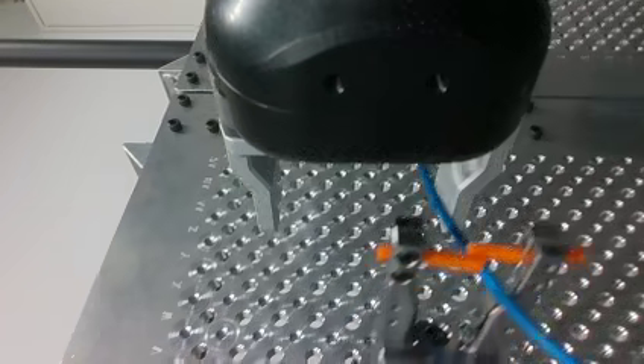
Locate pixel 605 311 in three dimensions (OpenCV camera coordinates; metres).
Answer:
(0.152, 0.063, 0.253)

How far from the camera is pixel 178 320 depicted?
0.840ft

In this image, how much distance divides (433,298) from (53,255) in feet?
3.67

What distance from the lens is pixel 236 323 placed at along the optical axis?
0.25m

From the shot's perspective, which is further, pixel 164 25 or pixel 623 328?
pixel 164 25

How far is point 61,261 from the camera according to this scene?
1105 millimetres

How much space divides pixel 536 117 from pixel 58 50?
47.1 centimetres

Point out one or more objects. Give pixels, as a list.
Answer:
- blue cable (520, 317)
- orange clip (479, 261)

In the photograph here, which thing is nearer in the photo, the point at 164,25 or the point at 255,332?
the point at 255,332

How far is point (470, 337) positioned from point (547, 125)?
0.28m

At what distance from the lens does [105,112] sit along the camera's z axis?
4.688 ft

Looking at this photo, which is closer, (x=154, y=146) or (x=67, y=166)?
(x=154, y=146)

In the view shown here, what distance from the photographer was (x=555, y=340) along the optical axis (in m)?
0.24

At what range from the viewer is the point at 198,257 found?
0.28 metres

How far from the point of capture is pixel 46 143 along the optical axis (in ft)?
4.45

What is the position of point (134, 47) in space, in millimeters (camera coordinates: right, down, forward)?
(-201, -155, 483)

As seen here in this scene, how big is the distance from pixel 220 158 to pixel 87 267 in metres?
0.92

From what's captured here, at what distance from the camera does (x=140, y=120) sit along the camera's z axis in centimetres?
140.6
